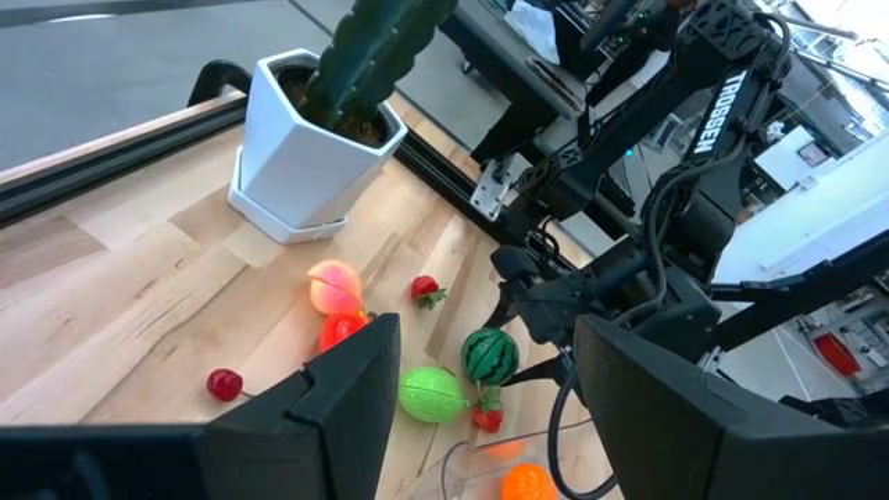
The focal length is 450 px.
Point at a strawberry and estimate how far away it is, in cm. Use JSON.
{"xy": [427, 293], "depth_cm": 50.5}
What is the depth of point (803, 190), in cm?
381.4
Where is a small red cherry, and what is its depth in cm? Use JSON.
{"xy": [224, 381], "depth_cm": 31.8}
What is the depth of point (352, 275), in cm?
42.6
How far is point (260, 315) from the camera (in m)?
0.39
